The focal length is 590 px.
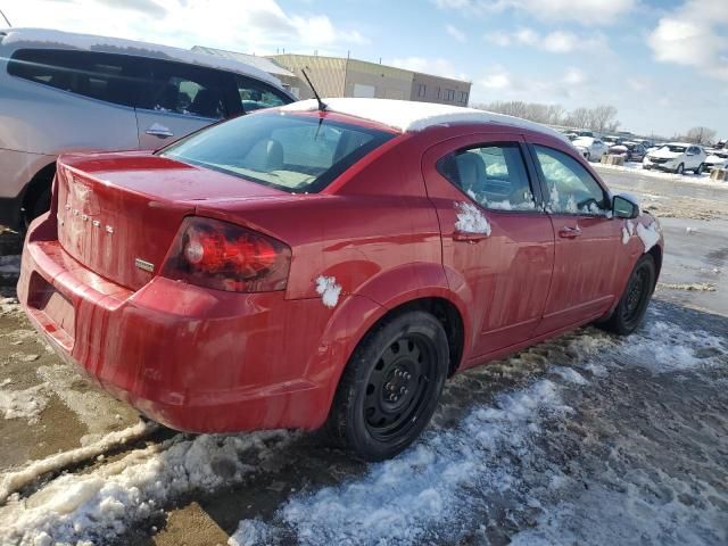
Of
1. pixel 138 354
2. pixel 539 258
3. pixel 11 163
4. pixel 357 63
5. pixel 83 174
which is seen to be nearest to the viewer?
pixel 138 354

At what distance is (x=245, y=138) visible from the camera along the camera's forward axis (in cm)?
316

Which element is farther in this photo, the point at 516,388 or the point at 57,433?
the point at 516,388

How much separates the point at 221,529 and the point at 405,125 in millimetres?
1955

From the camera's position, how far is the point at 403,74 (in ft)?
243

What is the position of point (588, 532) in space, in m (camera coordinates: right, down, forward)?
(0.95, 1.10, 2.51)

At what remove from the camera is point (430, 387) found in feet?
9.68

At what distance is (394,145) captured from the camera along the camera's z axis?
2756mm

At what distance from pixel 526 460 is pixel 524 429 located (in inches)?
12.1

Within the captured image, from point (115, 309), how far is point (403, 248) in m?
1.17

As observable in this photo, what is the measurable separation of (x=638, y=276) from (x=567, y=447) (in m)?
2.40

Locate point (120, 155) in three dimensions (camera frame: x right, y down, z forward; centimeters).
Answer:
(-124, -60, 301)

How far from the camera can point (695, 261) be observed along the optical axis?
8812 mm

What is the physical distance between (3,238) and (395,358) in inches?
169

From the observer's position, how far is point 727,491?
116 inches

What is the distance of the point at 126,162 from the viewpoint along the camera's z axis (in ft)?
9.10

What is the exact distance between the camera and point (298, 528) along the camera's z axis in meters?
2.29

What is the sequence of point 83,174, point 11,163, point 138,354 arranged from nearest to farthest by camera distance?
point 138,354
point 83,174
point 11,163

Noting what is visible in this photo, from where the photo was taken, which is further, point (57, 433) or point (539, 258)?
point (539, 258)

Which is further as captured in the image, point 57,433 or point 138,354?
point 57,433

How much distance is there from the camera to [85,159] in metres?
2.80

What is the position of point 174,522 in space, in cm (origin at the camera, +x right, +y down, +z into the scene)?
(-72, 95, 225)

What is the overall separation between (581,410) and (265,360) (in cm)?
227
